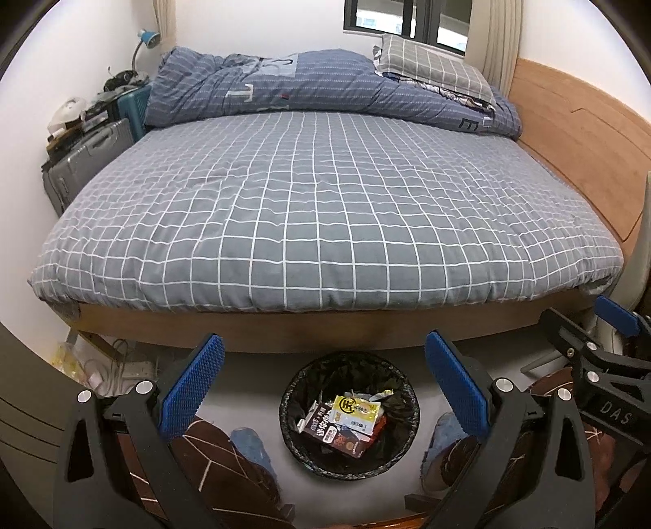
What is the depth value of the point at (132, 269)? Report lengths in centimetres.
32.4 cm.
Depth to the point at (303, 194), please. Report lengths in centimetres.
45.7 cm.
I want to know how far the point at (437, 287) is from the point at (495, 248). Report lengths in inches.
6.1 in.
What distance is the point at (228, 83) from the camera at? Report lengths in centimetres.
83.9 cm.
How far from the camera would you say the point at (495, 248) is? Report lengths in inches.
14.8 in.
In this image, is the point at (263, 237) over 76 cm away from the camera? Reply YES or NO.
NO.
